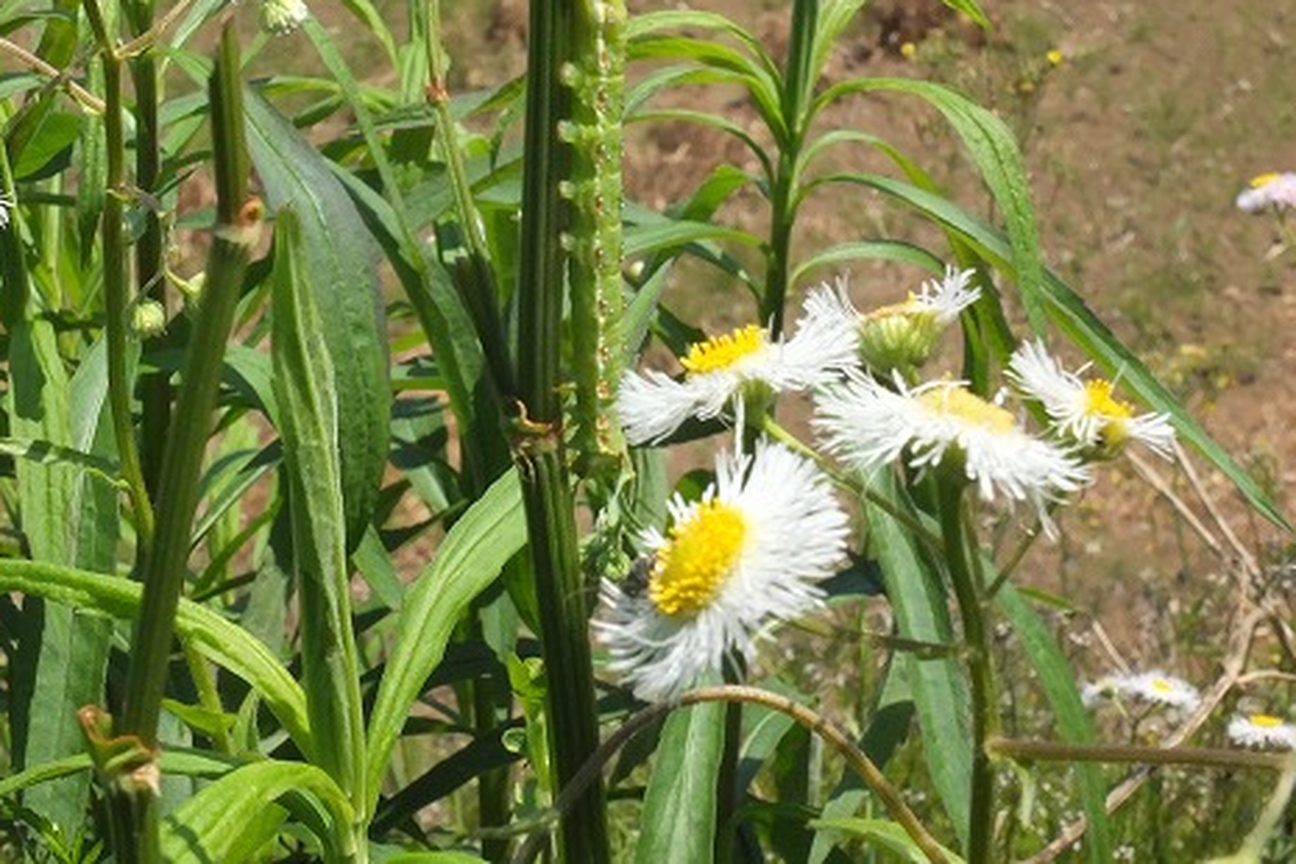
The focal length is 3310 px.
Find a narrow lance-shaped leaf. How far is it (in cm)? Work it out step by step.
Position in the image: (319, 514)
Edge pixels: (285, 213), (358, 804)
Span in the image = sqrt((358 - 285)**2 + (804 - 213)**2) = 595 px
Actual span ~ 5.4 cm
Depth = focal length * actual span / span in the image = 3310 * 5.4 / 595 = 30.0 cm
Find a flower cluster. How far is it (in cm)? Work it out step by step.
Position in the image: (851, 444)
Edge pixels: (606, 589), (1046, 355)
Span in the image = sqrt((1046 - 606)**2 + (589 - 355)**2) = 498 px
Actual span ~ 4.7 cm
Depth = focal length * actual span / span in the image = 3310 * 4.7 / 498 = 31.2 cm
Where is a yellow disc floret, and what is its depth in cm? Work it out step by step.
Position in the image: (698, 558)
Edge pixels: (661, 611), (731, 508)
Span in the image = sqrt((731 - 661)**2 + (611 - 508)**2) = 125 px
Actual span ~ 1.1 cm
Depth = focal length * actual span / span in the image = 3310 * 1.1 / 125 = 29.1 cm
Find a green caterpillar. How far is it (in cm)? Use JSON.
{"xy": [595, 207], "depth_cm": 27.6}
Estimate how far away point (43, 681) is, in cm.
44.9
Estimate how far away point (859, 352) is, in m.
0.330
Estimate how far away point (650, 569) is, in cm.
30.2
